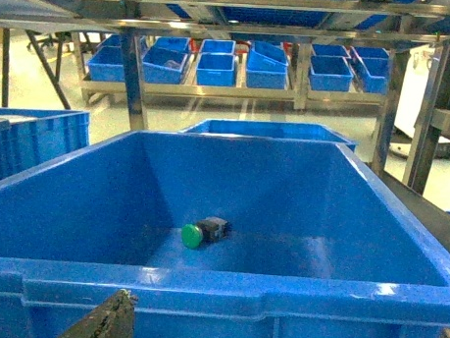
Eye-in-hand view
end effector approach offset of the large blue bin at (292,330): 3 in
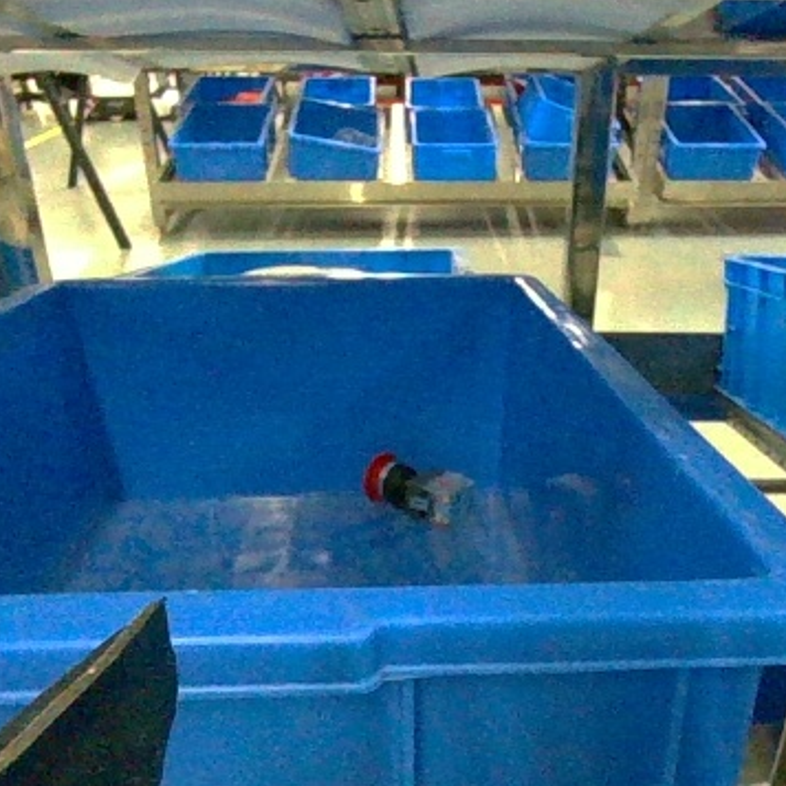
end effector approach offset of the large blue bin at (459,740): 3 in
